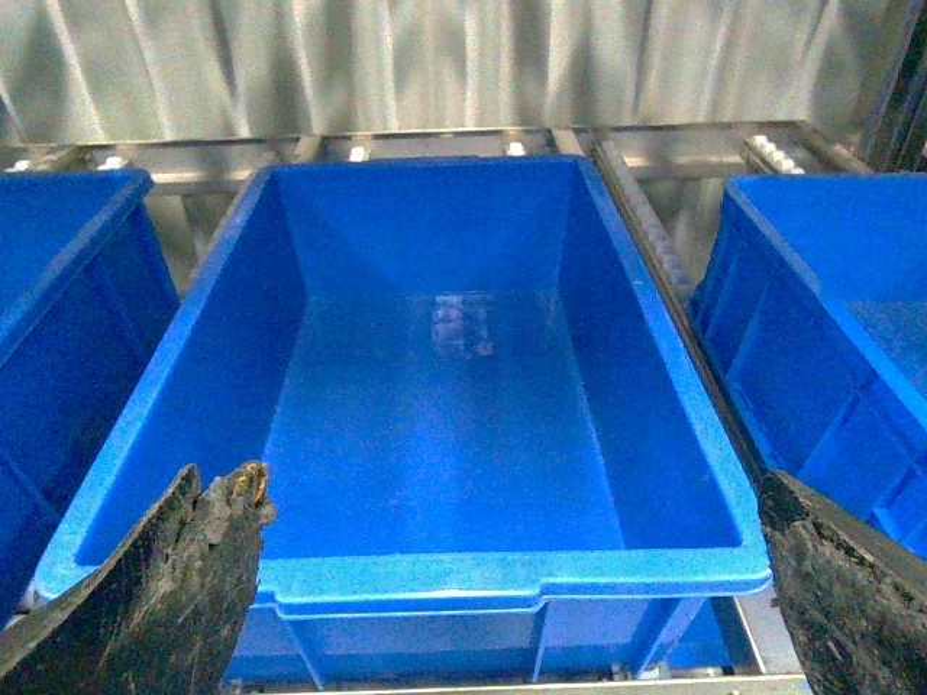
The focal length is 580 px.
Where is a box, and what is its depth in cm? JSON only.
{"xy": [507, 578], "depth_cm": 26.1}
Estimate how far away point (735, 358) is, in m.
0.543
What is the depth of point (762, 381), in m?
0.510
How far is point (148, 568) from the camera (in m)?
0.075
